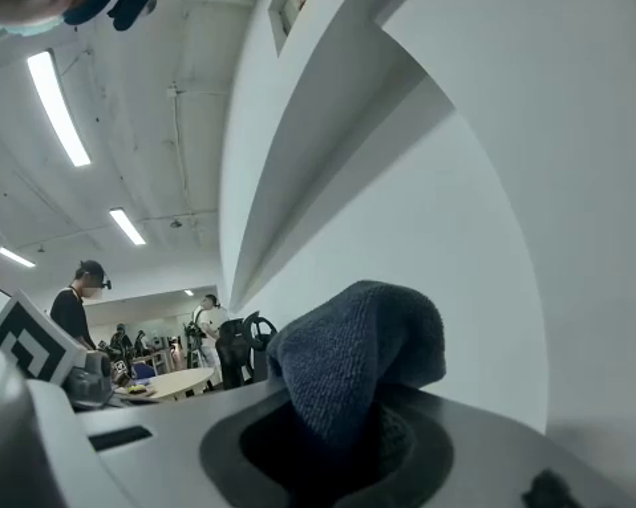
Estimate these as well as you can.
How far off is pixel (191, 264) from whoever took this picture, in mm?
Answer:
Somewhere near 4280 millimeters.
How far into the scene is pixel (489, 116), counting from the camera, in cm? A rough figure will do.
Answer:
It's about 12 centimeters away.
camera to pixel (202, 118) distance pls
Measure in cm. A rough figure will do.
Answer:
Close to 188 centimeters.
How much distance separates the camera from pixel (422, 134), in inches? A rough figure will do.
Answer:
Pixel (422, 134) sits about 12 inches away.
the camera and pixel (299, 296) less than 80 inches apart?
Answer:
yep
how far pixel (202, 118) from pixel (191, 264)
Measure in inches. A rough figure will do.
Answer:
Around 133 inches, point to point.
